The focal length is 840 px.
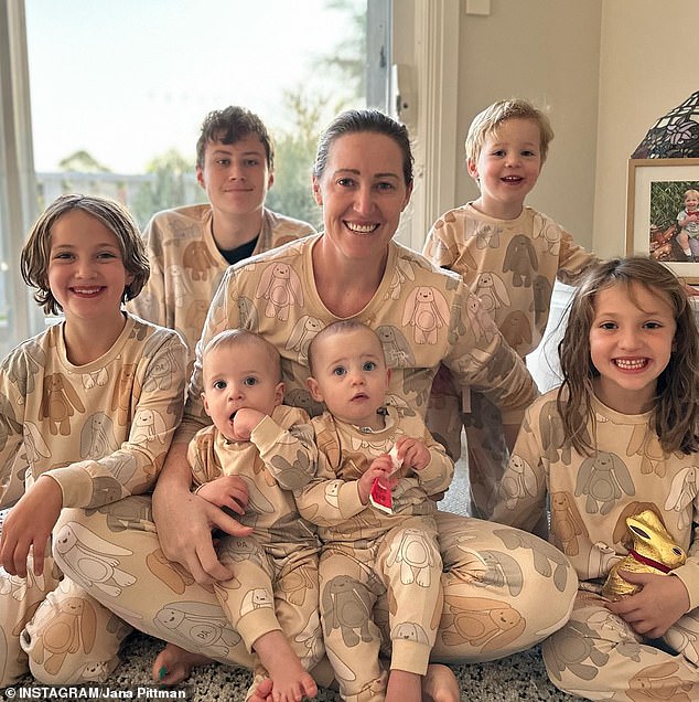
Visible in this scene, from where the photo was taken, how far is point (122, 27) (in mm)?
2725

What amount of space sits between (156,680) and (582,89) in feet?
7.14

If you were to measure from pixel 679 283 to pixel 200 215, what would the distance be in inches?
46.8

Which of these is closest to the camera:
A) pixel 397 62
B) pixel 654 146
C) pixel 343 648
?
pixel 343 648

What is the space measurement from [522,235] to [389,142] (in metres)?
0.56

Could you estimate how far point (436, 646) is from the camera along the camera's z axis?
55.5 inches

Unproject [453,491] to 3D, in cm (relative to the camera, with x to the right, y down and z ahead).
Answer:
(30, 41, 243)

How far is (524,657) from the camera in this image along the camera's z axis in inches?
60.8

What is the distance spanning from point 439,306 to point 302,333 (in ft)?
0.87

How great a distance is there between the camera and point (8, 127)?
263 centimetres

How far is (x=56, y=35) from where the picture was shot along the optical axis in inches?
106

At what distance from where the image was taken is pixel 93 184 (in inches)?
110

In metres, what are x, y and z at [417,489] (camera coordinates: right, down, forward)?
(0.12, 0.25, 1.49)

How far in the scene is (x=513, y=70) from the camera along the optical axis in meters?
2.64

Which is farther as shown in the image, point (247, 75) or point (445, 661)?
point (247, 75)

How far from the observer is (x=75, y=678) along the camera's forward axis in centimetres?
143

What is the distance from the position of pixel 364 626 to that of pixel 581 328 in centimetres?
66

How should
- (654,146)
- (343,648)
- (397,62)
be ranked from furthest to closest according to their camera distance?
(397,62)
(654,146)
(343,648)

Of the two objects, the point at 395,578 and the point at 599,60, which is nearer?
the point at 395,578

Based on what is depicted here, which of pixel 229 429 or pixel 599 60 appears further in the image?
pixel 599 60

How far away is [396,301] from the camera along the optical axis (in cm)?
159

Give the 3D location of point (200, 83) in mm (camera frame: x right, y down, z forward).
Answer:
(-494, -884, 2781)

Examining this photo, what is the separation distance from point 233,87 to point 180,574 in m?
1.87
